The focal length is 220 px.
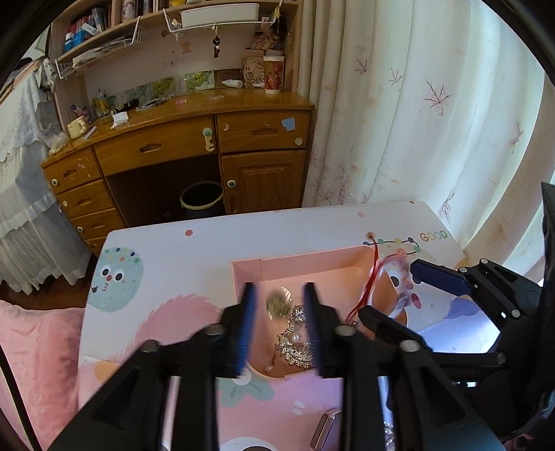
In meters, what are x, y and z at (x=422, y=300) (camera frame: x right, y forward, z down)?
(0.210, 0.248, 0.106)

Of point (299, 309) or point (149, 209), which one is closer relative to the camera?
point (299, 309)

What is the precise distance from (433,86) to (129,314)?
0.581m

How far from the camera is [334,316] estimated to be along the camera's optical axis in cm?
8.7

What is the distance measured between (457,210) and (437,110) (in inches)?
7.72

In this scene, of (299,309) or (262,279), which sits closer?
(299,309)

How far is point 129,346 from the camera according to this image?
188mm

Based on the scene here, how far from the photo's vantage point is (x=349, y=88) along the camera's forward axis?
18.91 inches

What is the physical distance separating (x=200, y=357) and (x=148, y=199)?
1.256 meters

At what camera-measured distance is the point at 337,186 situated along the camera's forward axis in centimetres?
67.5

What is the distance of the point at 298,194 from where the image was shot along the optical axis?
0.945 m

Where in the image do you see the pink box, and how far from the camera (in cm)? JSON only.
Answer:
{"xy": [299, 271], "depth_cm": 26.7}

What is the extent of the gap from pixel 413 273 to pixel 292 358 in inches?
5.72

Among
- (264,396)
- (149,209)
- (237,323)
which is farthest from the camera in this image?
(149,209)

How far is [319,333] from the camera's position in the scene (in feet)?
0.246

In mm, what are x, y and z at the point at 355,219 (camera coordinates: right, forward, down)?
(135, 360, -11)

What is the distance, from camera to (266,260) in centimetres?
23.8

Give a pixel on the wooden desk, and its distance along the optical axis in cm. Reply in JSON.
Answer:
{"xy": [192, 137], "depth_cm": 66.4}

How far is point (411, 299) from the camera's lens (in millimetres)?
250
